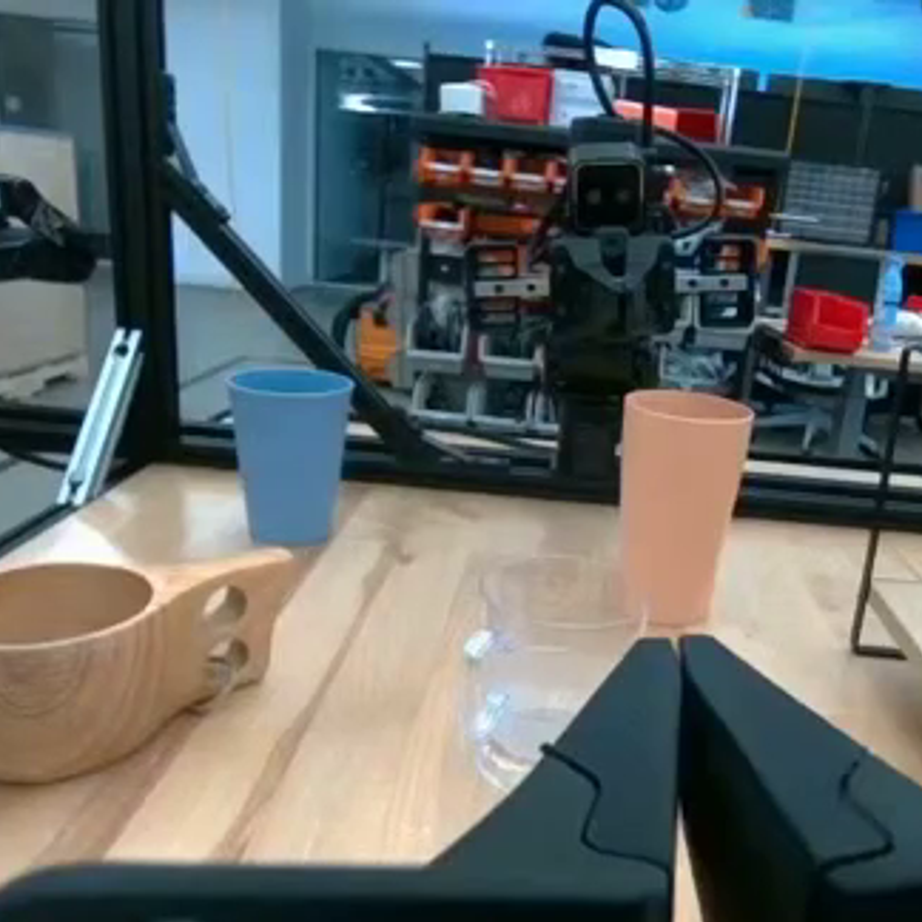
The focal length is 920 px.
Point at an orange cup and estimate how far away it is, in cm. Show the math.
Position in the image: (687, 428)
Endpoints: (620, 501), (730, 516)
Span in the image = sqrt((730 - 620)^2 + (516 - 501)^2) = 111 px
True span: about 6.4 cm
Depth = focal length * true span / span in the image = 920 * 6.4 / 111 = 53.0 cm
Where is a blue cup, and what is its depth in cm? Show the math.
Position in the image: (288, 402)
Endpoints: (237, 456), (342, 456)
Span in the image = 342 - 237 = 105 px
True span: about 6.6 cm
Depth = focal length * true span / span in the image = 920 * 6.6 / 105 = 57.8 cm
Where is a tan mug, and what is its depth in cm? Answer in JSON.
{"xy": [69, 650], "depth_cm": 34.0}
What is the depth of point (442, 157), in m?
2.327
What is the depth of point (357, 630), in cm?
51.1
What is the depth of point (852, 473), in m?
0.868
